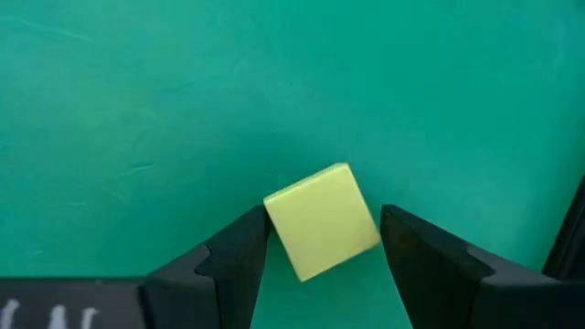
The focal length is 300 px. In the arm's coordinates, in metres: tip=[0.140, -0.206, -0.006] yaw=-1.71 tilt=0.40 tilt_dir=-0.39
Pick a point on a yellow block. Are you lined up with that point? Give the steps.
Yellow block: at (322, 221)
Spot straight below the gripper: (322, 217)
Offset right in the image: about -0.003 m
Offset up in the image: about 0.001 m
Image right, in the arm's axes = (cos(yaw), sin(yaw)) = (cos(-1.71), sin(-1.71)) = (-0.139, -0.990)
Image up, in the arm's axes = (-sin(yaw), cos(yaw)) = (0.990, -0.139)
Move = offset right * image right + offset up * image up = -0.003 * (-0.139, -0.990) + 0.001 * (0.990, -0.139) = (0.001, 0.003) m
Target = tip + move = (0.140, -0.206) + (0.001, 0.003) = (0.141, -0.203) m
Distance to move = sqrt(0.001^2 + 0.003^2) = 0.003 m
Lined up (within 0.02 m)? 0.003 < 0.02, so yes
